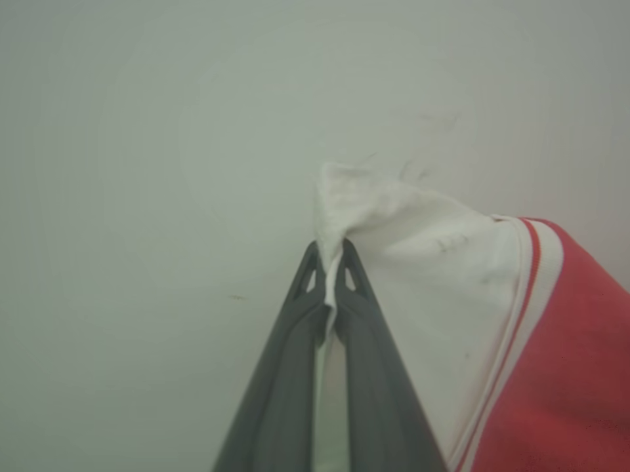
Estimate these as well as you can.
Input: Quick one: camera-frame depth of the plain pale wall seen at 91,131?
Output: Close to 21.3 cm.
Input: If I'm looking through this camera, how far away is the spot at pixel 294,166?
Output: Close to 21.0 cm.
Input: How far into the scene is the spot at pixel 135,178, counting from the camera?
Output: The depth is 22.1 cm.
